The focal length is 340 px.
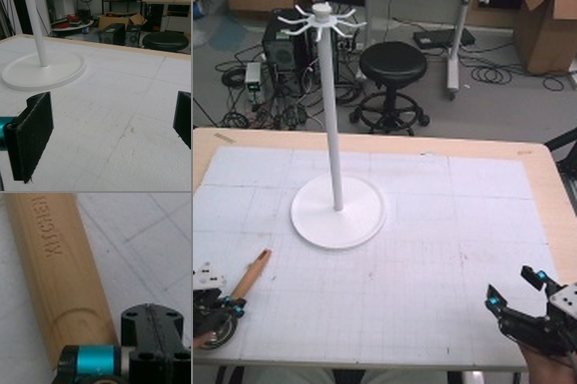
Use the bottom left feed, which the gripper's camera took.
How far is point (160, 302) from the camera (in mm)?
123

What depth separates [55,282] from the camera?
0.12 m

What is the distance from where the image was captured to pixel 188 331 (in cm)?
11.9

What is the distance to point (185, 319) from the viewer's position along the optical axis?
0.395 ft

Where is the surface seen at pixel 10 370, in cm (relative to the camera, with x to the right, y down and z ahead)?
(-2.9, 2.8, 11.4)

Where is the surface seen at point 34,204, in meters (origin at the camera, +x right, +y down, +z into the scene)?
(-0.022, -0.030, 0.128)

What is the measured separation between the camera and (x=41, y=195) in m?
0.13

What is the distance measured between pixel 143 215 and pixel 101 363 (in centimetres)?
7.5

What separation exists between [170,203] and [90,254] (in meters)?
0.04

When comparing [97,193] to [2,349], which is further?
[97,193]

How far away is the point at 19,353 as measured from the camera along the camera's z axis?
0.12 metres

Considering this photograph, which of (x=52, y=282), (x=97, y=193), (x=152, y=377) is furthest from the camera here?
(x=97, y=193)

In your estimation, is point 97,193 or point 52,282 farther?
point 97,193

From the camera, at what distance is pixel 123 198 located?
0.459ft

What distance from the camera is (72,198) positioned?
0.13 meters

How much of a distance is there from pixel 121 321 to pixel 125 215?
59mm

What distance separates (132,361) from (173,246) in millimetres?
68

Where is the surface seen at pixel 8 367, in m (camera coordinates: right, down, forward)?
(-0.029, 0.027, 0.115)

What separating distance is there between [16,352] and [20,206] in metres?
0.05

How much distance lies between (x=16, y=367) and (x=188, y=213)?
0.09 meters

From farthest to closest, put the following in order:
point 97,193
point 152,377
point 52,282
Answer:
point 97,193 > point 52,282 > point 152,377

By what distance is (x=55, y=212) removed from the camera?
127 mm
